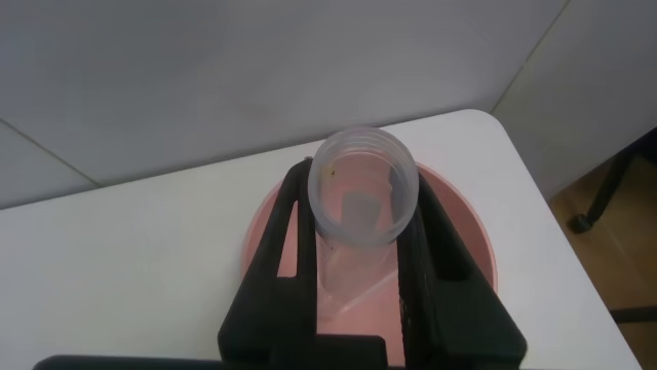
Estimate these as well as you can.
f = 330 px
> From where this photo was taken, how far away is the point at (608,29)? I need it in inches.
11.0
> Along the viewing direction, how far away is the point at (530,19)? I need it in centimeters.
24.7
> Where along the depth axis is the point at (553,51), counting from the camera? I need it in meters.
0.288
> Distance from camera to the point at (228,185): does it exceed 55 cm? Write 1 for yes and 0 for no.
0
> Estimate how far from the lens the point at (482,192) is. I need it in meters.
0.292
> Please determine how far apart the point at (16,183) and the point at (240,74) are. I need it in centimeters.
21.6
